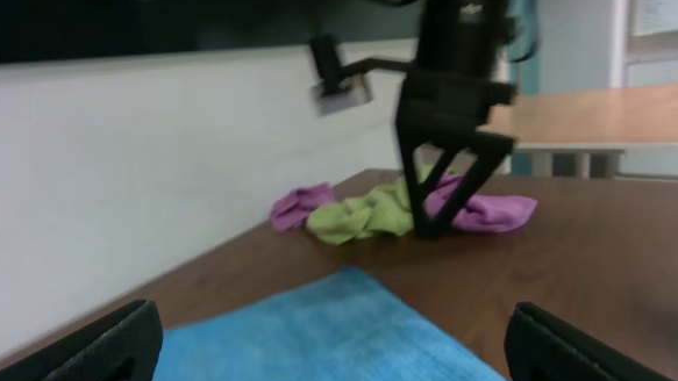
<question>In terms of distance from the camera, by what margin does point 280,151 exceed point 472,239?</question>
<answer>Depth difference is 249 millimetres.</answer>
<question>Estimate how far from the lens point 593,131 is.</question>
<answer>About 1367 millimetres from the camera.</answer>
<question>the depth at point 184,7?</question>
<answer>The depth is 665 millimetres.</answer>
